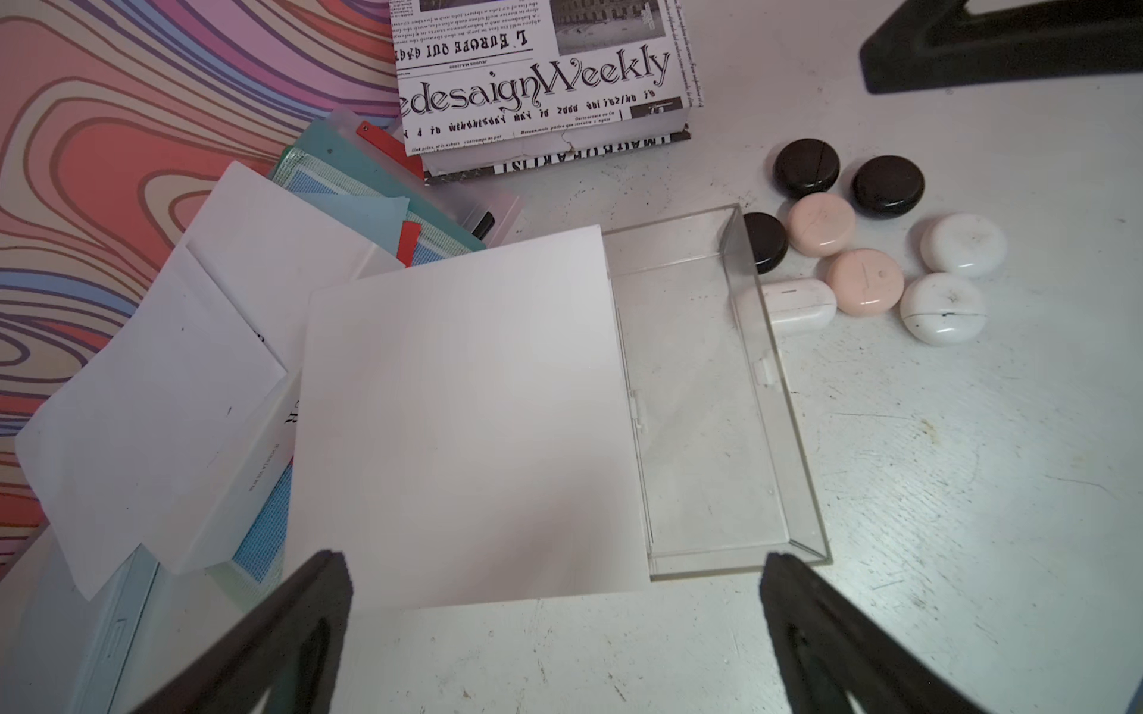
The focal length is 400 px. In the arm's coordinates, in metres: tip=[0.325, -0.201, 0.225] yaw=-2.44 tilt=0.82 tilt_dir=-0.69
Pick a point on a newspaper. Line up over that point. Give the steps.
Newspaper: pixel (506, 68)
Going straight down, the gripper lands at: (606, 544)
Offset right in the image ~ -0.080 m
Offset up in the image ~ 0.342 m
Image right, in the arm's axes = (cos(yaw), sin(yaw)) = (cos(-2.44), sin(-2.44)) = (-0.764, -0.645)
Image up, in the arm's axes = (-sin(yaw), cos(yaw)) = (0.645, -0.764)
Move = offset right * image right + offset up * image up = -0.080 * (-0.764, -0.645) + 0.342 * (0.645, -0.764) = (0.282, -0.210) m
New position = tip + move = (0.325, -0.201) + (0.282, -0.210) = (0.607, -0.411) m
Distance to move = sqrt(0.282**2 + (-0.210)**2) = 0.352 m
Lined up before moving (within 0.02 m)? 0.352 >= 0.02, so no
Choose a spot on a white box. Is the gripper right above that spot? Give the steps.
White box: pixel (271, 249)
Going straight down, the gripper lands at: (606, 544)
Offset right in the image ~ -0.268 m
Offset up in the image ~ 0.196 m
Image right, in the arm's axes = (cos(yaw), sin(yaw)) = (cos(-2.44), sin(-2.44)) = (-0.764, -0.645)
Image up, in the arm's axes = (-sin(yaw), cos(yaw)) = (0.645, -0.764)
Move = offset right * image right + offset up * image up = -0.268 * (-0.764, -0.645) + 0.196 * (0.645, -0.764) = (0.331, 0.023) m
New position = tip + move = (0.325, -0.201) + (0.331, 0.023) = (0.656, -0.178) m
Distance to move = sqrt(0.331**2 + 0.023**2) = 0.332 m
Lined up (within 0.02 m)? 0.332 >= 0.02, so no
